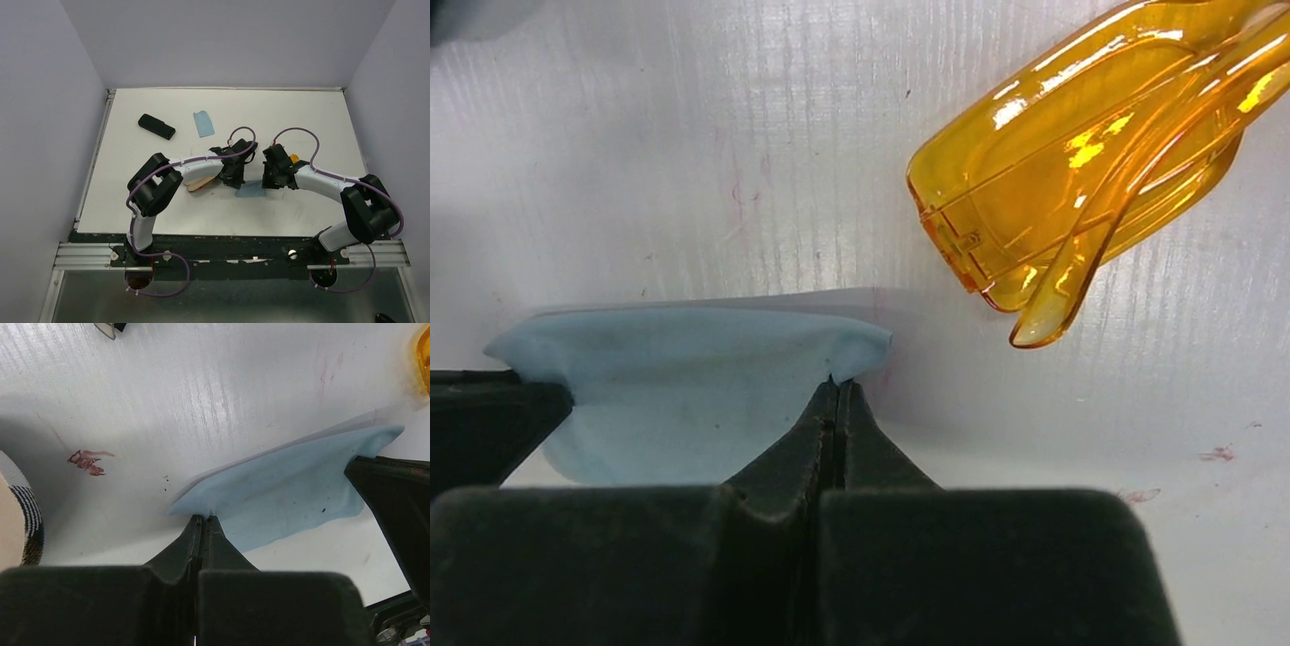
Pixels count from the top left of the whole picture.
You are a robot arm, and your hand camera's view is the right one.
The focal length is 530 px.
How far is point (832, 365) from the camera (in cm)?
14.6
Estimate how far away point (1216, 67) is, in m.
0.096
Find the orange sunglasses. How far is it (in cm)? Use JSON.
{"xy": [1075, 162], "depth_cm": 10.1}
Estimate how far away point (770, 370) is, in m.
0.152
